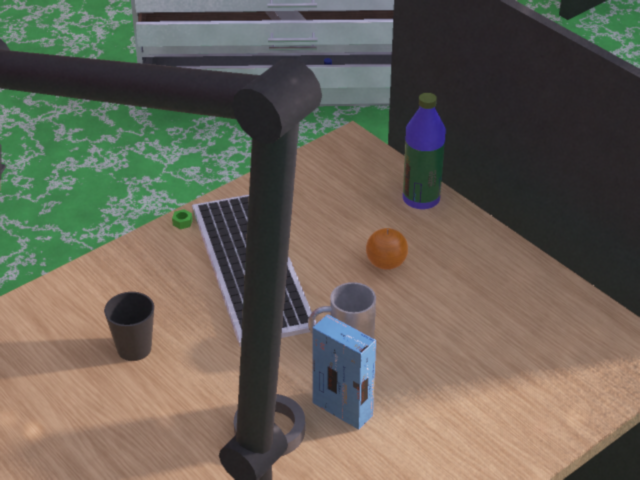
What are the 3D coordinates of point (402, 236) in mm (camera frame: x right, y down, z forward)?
(139, -6, 2248)

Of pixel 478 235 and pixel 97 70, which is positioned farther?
pixel 478 235

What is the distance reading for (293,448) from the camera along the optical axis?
1966 mm

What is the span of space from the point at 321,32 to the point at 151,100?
2.076 meters

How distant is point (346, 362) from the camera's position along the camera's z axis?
192.6 cm

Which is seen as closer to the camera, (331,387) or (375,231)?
(331,387)

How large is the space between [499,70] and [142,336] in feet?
2.622

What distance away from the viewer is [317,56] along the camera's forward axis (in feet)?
12.381

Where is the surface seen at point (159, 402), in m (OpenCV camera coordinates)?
(-0.246, 0.249, 2.041)

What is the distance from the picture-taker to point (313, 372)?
199.3 centimetres

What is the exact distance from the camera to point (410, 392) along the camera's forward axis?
2057 millimetres

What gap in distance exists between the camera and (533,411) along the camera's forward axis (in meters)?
2.028

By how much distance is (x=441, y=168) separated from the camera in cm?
235.6

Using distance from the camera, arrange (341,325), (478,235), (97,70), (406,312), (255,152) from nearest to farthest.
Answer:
(255,152) → (97,70) → (341,325) → (406,312) → (478,235)

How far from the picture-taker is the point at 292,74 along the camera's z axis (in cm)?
133.9

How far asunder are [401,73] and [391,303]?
57.7 centimetres

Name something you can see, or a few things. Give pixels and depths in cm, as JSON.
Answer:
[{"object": "cup", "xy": [131, 324], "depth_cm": 213.0}, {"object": "nut", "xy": [182, 219], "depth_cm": 234.4}]

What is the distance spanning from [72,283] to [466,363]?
674mm
